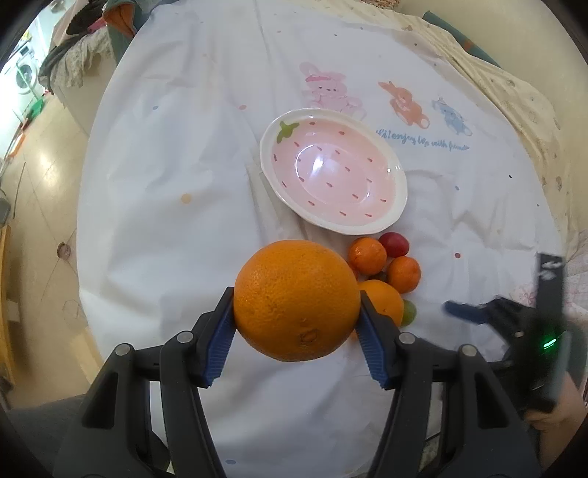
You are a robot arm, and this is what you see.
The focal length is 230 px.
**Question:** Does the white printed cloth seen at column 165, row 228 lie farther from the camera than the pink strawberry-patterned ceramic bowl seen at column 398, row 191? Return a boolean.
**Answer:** False

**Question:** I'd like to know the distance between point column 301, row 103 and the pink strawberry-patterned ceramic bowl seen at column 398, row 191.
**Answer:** About 202 mm.

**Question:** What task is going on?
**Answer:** A gripper is moving an orange fruit, perhaps to put it in the pink dish.

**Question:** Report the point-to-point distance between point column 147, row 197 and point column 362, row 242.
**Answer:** About 230 mm.

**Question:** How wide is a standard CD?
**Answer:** About 12 cm across.

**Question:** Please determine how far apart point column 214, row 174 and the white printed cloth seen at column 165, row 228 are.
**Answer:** About 76 mm.

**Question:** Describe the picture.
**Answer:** A black gripper holds a round orange fruit above a white cloth printed with cartoon animals, where a pink strawberry-patterned dish and several other fruits sit near a second, blurry black gripper.

